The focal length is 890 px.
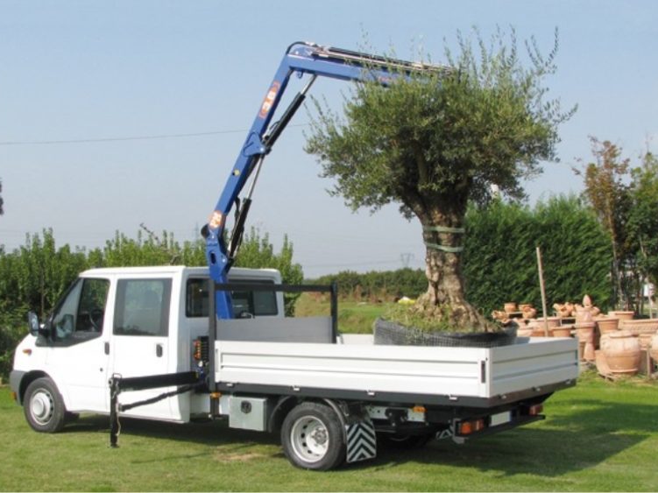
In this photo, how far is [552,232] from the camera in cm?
2406

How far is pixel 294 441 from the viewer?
8.65m

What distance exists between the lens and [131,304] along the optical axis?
1002 centimetres

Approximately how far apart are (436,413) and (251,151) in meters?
5.35

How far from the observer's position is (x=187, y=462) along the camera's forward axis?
8.99 metres

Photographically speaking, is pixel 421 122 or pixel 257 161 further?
pixel 257 161

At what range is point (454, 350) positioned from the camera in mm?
7505

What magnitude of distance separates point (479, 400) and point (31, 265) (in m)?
16.1

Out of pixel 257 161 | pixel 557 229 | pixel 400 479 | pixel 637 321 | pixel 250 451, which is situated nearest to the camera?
pixel 400 479

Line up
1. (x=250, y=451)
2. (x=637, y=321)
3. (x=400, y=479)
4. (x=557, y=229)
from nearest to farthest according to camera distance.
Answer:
(x=400, y=479)
(x=250, y=451)
(x=637, y=321)
(x=557, y=229)

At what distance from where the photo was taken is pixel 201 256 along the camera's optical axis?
2089cm

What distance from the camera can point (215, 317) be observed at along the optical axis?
903 cm

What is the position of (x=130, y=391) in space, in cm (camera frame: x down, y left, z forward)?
(163, 223, 990)

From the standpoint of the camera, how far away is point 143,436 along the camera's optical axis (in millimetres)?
10639

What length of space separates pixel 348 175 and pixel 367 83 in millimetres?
1057

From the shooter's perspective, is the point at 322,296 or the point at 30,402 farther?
the point at 322,296

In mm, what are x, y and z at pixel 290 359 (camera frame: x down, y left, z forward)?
(1081, 369, 8500)

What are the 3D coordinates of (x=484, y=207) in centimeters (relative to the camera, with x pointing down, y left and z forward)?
(-45, -183, 1053)

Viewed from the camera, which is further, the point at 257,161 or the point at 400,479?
the point at 257,161

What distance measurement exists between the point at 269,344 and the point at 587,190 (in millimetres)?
17787

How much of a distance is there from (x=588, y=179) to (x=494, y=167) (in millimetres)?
15680

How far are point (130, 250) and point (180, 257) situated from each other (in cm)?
139

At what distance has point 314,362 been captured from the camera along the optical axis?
834 cm
